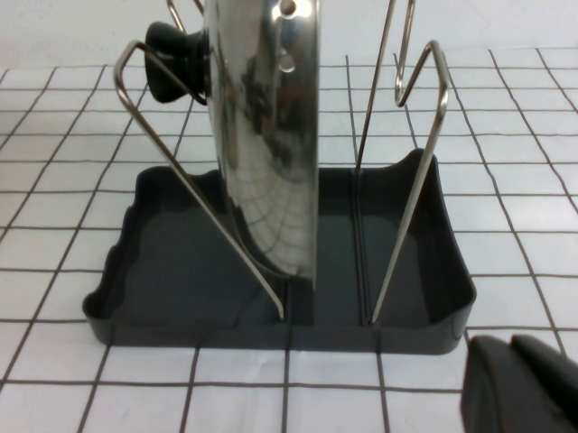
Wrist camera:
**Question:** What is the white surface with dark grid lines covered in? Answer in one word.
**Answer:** Tiles

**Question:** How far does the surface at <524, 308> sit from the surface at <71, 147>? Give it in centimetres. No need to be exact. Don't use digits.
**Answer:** Thirty-seven centimetres.

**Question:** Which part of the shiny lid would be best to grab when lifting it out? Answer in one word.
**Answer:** Knob

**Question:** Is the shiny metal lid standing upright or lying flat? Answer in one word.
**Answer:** Upright

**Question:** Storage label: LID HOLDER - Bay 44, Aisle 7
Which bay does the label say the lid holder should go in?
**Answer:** Bay 44

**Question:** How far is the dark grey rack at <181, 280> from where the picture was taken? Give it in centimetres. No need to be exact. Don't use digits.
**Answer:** Thirty-five centimetres.

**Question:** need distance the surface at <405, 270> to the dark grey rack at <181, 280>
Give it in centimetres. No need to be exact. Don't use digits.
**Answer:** Fourteen centimetres.

